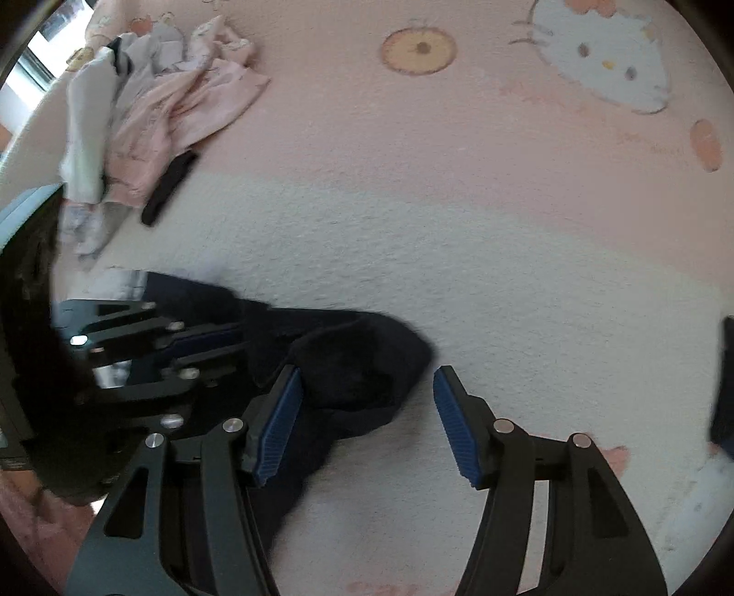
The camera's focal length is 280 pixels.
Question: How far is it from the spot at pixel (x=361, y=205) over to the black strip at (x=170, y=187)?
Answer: approx. 0.161 metres

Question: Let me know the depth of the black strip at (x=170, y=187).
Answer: approx. 0.168 metres

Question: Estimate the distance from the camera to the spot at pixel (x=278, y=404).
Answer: approx. 0.083 metres

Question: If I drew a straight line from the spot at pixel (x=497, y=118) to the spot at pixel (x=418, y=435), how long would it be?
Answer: approx. 0.180 metres

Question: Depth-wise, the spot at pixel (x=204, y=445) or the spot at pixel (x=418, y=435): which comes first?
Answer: the spot at pixel (x=204, y=445)

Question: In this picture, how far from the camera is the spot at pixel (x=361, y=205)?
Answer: approx. 0.131 metres

